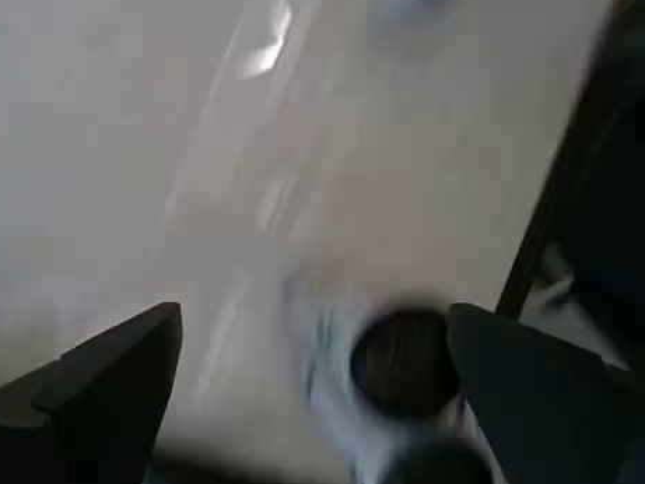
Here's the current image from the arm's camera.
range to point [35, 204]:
28.7 centimeters.
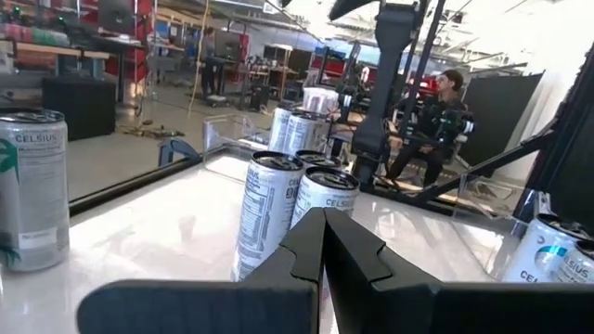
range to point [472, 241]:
59.2 centimeters.
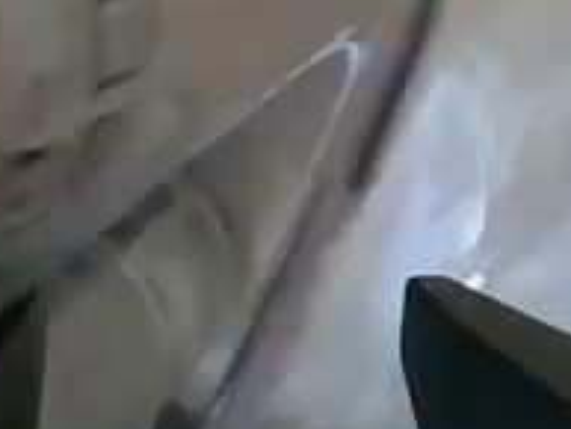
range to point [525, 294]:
21.3 centimeters.
